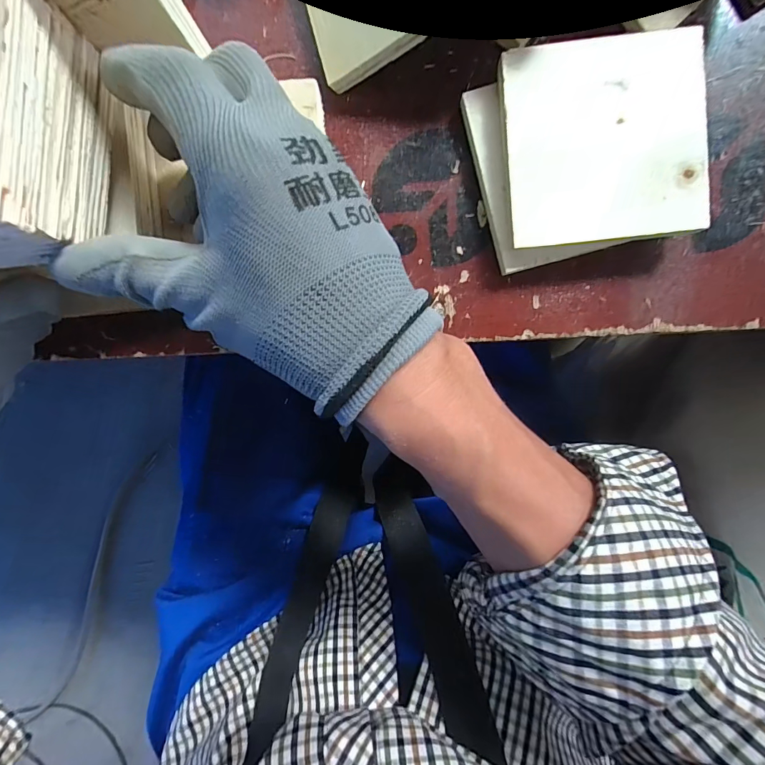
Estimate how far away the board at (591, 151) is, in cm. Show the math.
Edges: (605, 36), (605, 240)
Physical size ≈ 9.4 cm
Size in pixels = 240 - 36 = 204 px
Focal length ≈ 410 px
Depth = focal length · physical size / size in pixels = 410 · 9.4 / 204 = 18.9 cm
